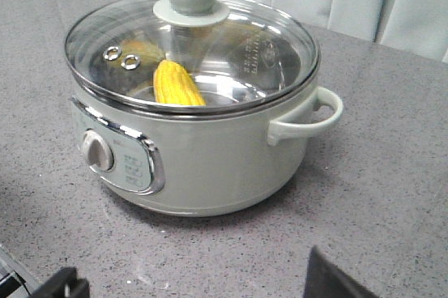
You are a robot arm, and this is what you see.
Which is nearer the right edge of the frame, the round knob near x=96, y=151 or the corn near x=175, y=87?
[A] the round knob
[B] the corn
[B]
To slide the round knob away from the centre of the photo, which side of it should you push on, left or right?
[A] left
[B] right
[B]
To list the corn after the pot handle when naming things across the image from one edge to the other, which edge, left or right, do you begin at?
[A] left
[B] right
[B]
